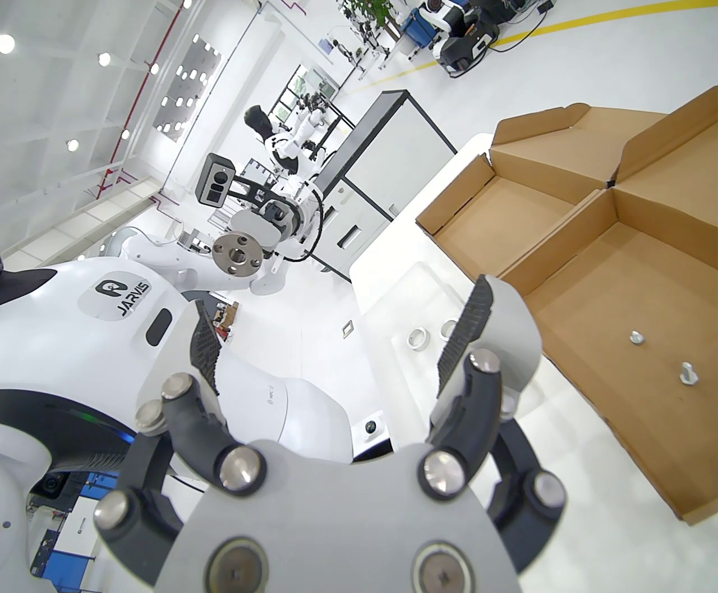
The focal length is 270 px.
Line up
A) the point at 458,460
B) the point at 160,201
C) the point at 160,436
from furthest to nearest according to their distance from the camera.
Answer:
the point at 160,201 > the point at 160,436 > the point at 458,460

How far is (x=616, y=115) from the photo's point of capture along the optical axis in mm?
503

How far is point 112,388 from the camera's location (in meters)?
0.298

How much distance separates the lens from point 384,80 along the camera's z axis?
4.386 metres

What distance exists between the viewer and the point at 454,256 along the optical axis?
60.1cm

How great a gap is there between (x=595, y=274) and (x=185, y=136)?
6.155 m

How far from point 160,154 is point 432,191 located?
617.5cm

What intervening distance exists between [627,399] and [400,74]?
17.887ft

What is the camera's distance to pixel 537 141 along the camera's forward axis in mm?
552

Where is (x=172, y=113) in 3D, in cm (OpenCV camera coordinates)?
(-307.5, -302.6, 464.9)

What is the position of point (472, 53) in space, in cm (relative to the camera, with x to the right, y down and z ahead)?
(143.9, -261.9, 287.4)

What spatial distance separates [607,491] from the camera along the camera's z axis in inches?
9.65

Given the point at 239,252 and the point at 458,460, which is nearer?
the point at 458,460

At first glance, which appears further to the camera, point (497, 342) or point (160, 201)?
point (160, 201)

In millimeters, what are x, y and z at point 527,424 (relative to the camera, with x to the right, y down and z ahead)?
(240, 185, 337)

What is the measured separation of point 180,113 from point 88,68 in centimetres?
140.5

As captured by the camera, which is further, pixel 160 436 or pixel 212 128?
pixel 212 128

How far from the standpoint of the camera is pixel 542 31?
214.5 cm

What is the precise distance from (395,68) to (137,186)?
538.3 cm

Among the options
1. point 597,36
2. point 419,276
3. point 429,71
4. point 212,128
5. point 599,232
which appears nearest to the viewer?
point 599,232

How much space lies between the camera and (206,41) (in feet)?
13.268

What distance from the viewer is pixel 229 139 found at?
477.5 cm

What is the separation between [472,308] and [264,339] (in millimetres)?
3540
